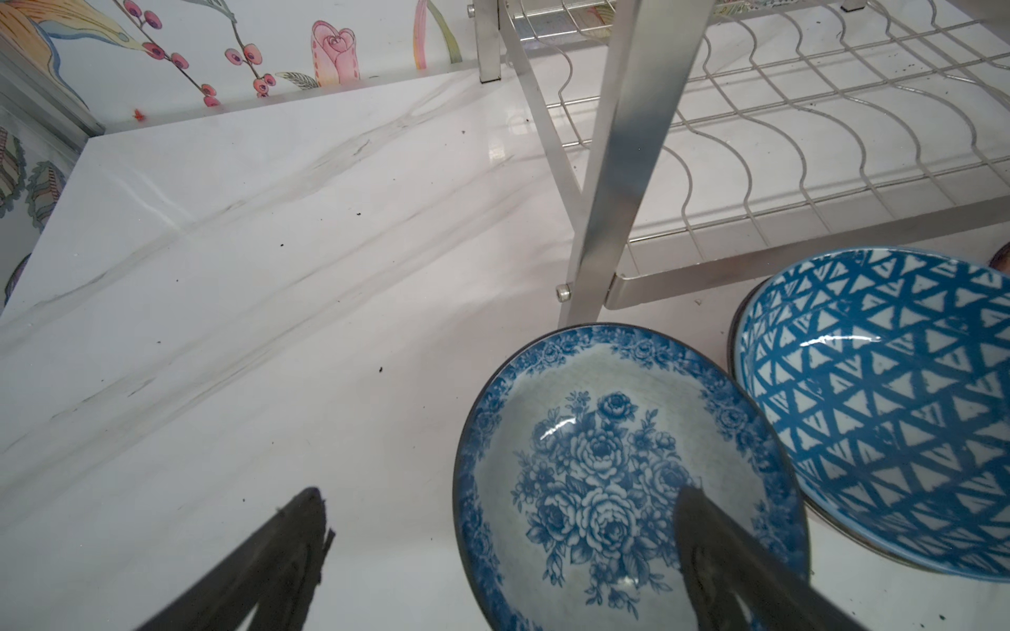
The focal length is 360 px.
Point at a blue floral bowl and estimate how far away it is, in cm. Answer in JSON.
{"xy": [608, 417], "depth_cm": 18.1}
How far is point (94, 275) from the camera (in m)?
0.271
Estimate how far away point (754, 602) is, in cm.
6.6
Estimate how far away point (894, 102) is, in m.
0.248
